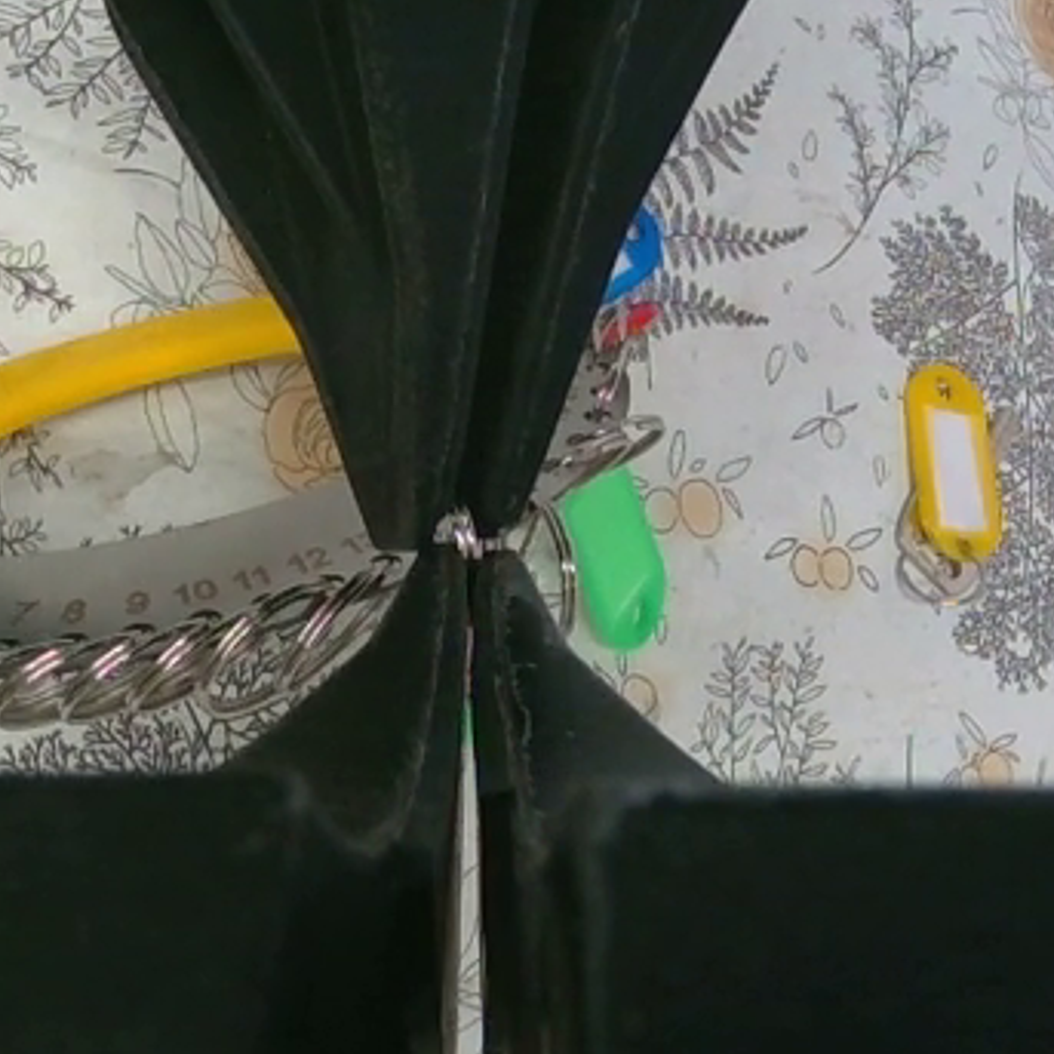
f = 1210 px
Operator: Which way should a wrist camera swing, left or right, to re-center its view from the yellow tag @ 947,437 to the green-tagged key @ 622,566?
Robot: left
Operator: If a sheet were pulled sideways across the picture so it covered the yellow tag @ 947,437 before the green-tagged key @ 622,566, which side would it come from, right or left?
Robot: right
